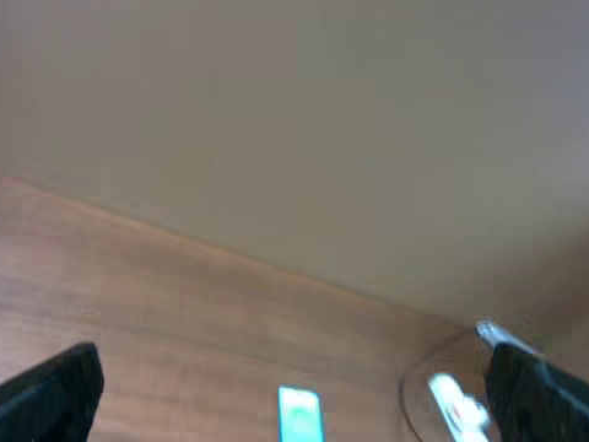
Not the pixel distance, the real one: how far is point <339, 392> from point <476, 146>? Roughly 490 millimetres in a straight line.
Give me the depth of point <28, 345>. It's roughly 517 millimetres from the lens.
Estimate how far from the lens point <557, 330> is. About 1012 millimetres from the camera.
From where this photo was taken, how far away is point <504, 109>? Roughly 657 millimetres.
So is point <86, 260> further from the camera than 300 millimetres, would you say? yes
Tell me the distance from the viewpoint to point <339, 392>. It's 680 millimetres away.
